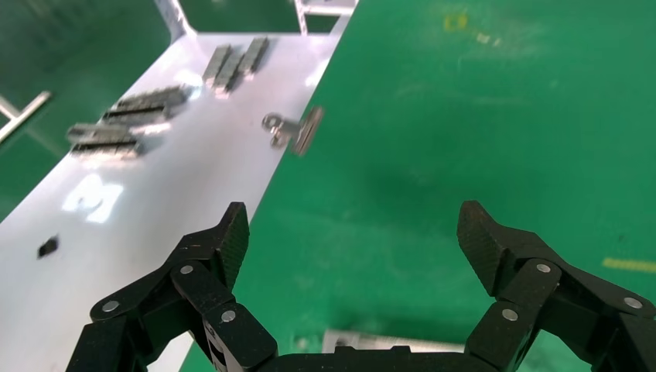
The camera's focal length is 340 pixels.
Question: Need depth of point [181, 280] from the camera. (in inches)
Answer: 4.0 inches.

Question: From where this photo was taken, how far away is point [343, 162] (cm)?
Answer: 34.2 centimeters.

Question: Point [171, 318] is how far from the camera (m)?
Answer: 0.102 meters.

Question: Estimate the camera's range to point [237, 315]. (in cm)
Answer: 8.8 centimeters.

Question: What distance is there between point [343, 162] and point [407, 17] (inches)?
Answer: 10.7 inches.

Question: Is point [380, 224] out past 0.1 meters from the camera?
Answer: Yes.

